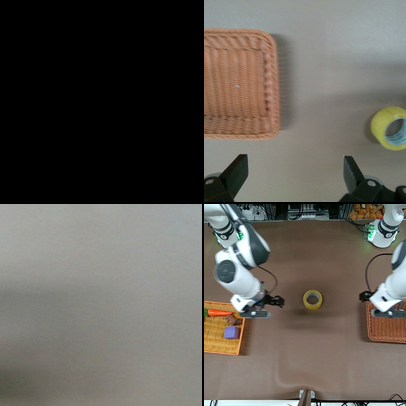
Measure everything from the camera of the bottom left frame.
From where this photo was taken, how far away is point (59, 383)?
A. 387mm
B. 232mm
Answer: A.
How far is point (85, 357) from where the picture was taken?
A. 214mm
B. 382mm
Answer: B.
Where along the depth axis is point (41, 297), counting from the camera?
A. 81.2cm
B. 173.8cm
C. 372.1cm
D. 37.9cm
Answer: D.
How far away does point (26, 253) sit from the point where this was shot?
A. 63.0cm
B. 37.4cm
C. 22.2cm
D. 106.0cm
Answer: B.
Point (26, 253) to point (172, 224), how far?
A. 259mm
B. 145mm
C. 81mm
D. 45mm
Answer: B.
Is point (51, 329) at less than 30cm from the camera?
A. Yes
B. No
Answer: B.
